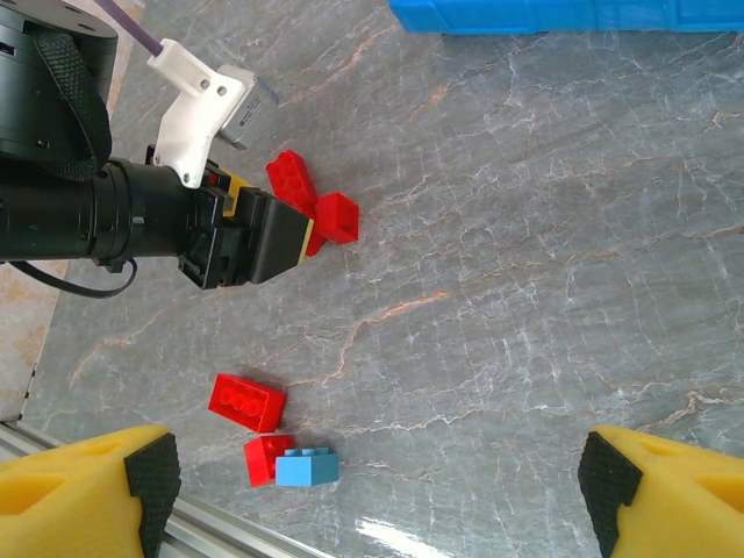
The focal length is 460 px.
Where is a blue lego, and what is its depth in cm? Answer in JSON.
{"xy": [303, 467], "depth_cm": 31.0}
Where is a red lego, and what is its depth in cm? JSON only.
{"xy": [254, 406], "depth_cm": 36.2}
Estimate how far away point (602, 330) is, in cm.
26.6
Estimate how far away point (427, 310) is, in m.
0.33
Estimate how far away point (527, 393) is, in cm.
27.9
